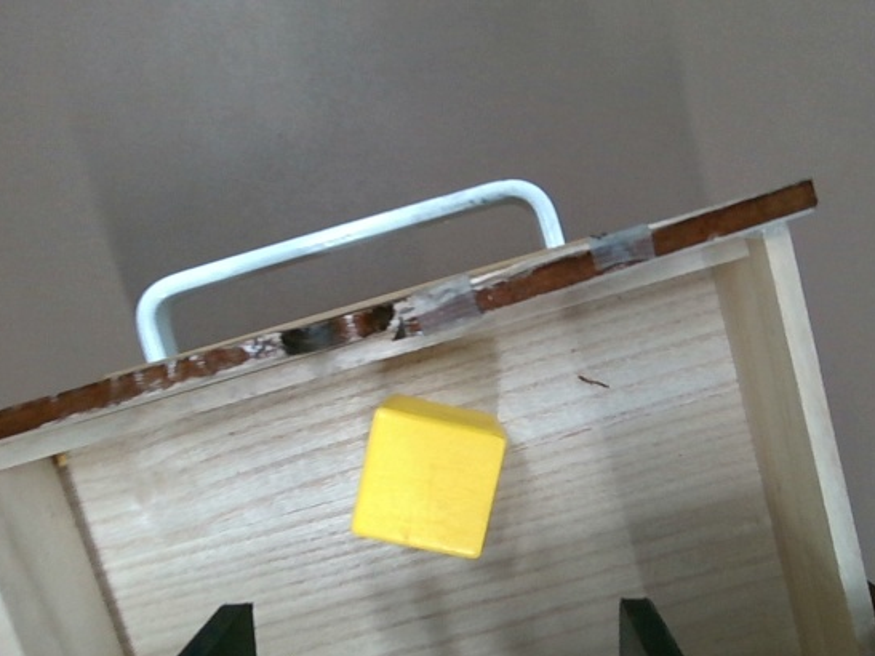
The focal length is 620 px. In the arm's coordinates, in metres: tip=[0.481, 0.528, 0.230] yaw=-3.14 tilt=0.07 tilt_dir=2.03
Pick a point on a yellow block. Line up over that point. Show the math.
Yellow block: pixel (434, 456)
Spot straight below the gripper: (442, 513)
Gap right in the picture ~ -0.002 m
Gap up in the picture ~ 0.021 m
Picture right, in the arm's axes = (cos(yaw), sin(yaw)) = (cos(-3.14), sin(-3.14)) = (-1.000, -0.002)
Picture up, in the arm's axes = (-sin(yaw), cos(yaw)) = (0.002, -1.000)
Move = gap right * picture right + gap up * picture up = -0.002 * (-1.000, -0.002) + 0.021 * (0.002, -1.000) = (0.002, -0.021) m
New position = tip + move = (0.481, 0.528) + (0.002, -0.021) = (0.483, 0.507) m
Length of the move = sqrt(0.002**2 + (-0.021)**2) = 0.021 m
Already lined up (within 0.02 m)? 0.021 >= 0.02, so no
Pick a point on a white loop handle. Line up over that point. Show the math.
White loop handle: pixel (152, 308)
Spot straight below the gripper: (442, 513)
Gap right in the picture ~ -0.107 m
Gap up in the picture ~ 0.077 m
Picture right, in the arm's axes = (cos(yaw), sin(yaw)) = (cos(-3.14), sin(-3.14)) = (-1.000, -0.002)
Picture up, in the arm's axes = (-sin(yaw), cos(yaw)) = (0.002, -1.000)
Move = gap right * picture right + gap up * picture up = -0.107 * (-1.000, -0.002) + 0.077 * (0.002, -1.000) = (0.107, -0.077) m
New position = tip + move = (0.481, 0.528) + (0.107, -0.077) = (0.588, 0.451) m
Length of the move = sqrt(0.107**2 + (-0.077)**2) = 0.132 m
Already lined up (within 0.02 m)? 0.132 >= 0.02, so no
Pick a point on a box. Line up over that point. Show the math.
Box: pixel (643, 364)
Spot straight below the gripper: (442, 513)
Gap right in the picture ~ 0.091 m
Gap up in the picture ~ 0.047 m
Picture right, in the arm's axes = (cos(yaw), sin(yaw)) = (cos(-3.14), sin(-3.14)) = (-1.000, -0.002)
Picture up, in the arm's axes = (-sin(yaw), cos(yaw)) = (0.002, -1.000)
Move = gap right * picture right + gap up * picture up = 0.091 * (-1.000, -0.002) + 0.047 * (0.002, -1.000) = (-0.091, -0.047) m
New position = tip + move = (0.481, 0.528) + (-0.091, -0.047) = (0.390, 0.481) m
Length of the move = sqrt((-0.091)**2 + (-0.047)**2) = 0.102 m
Already lined up (within 0.02 m)? 0.102 >= 0.02, so no
